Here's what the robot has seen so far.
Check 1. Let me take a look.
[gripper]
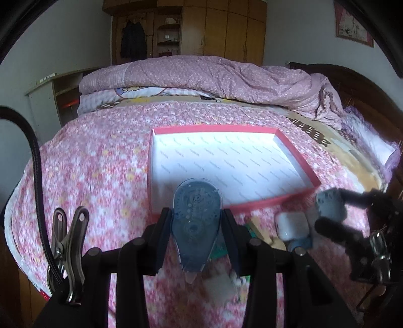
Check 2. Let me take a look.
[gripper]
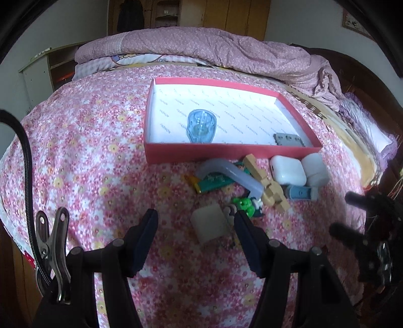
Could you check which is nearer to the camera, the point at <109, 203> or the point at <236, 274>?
the point at <236, 274>
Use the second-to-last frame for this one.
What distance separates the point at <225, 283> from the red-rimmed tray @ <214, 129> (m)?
0.257 m
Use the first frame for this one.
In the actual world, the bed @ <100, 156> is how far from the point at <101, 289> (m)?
0.262 m
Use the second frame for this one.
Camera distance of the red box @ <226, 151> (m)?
0.170 m
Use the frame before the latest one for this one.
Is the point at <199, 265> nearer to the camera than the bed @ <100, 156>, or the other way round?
the point at <199, 265>
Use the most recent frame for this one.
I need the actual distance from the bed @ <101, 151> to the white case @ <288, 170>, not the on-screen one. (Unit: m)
0.245 m
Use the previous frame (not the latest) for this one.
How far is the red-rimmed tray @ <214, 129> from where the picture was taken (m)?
0.290 m
